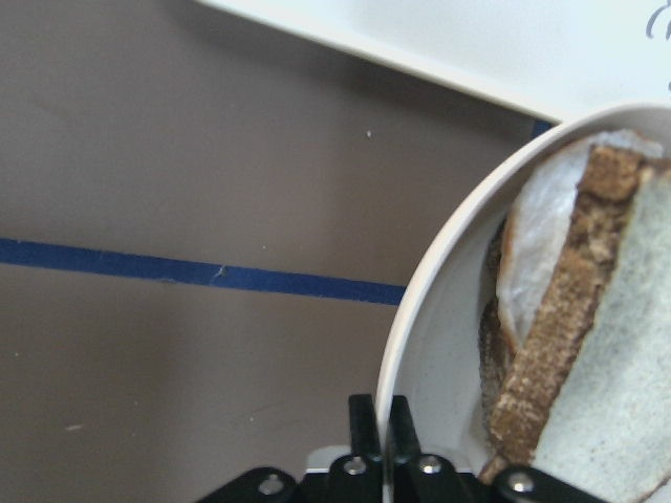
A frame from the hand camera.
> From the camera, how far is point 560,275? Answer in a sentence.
The depth is 5.7in.
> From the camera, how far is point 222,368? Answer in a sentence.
The depth is 8.6in.
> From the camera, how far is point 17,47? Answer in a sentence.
The depth is 6.6in.
